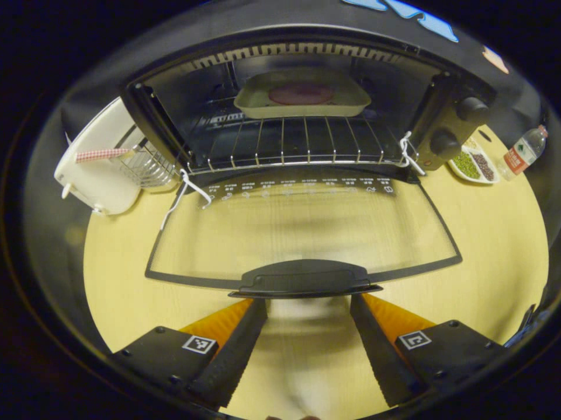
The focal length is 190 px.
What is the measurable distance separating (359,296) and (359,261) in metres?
0.052

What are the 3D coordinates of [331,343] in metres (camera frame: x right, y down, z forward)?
(0.045, 0.149, 0.134)

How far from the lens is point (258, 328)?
113 mm

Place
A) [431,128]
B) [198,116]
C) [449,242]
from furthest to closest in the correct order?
[198,116], [449,242], [431,128]

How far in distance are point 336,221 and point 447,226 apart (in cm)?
15.7

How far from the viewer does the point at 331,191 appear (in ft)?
0.689

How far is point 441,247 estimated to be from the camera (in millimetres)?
158

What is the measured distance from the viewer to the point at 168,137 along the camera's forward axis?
0.524ft

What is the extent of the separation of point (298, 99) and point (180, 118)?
14.6 centimetres

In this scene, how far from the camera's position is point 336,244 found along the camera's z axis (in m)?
0.182

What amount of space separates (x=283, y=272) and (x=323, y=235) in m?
0.082

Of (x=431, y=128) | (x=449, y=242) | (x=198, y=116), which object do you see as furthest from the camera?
(x=198, y=116)

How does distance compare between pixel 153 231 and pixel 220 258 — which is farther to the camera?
pixel 153 231

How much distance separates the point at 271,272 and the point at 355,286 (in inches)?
2.31

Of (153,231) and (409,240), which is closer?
(409,240)

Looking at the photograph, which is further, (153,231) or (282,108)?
(153,231)

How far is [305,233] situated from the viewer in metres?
0.192

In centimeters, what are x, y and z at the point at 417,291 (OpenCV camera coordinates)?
(14.5, 10.2, 14.3)

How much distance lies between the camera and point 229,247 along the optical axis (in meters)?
0.195

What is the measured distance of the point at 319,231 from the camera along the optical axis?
19.1cm

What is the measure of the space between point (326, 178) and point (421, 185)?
0.446 feet

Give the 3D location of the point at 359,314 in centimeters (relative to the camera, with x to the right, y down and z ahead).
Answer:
(5.6, 8.8, 10.8)

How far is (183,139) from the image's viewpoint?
17.8cm
